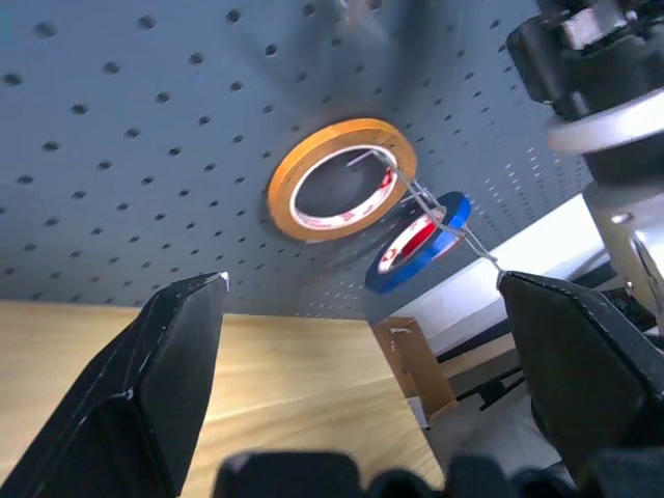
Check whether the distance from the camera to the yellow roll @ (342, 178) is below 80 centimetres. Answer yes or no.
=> Yes
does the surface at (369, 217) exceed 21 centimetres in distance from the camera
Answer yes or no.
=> Yes
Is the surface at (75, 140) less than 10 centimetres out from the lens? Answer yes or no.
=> No
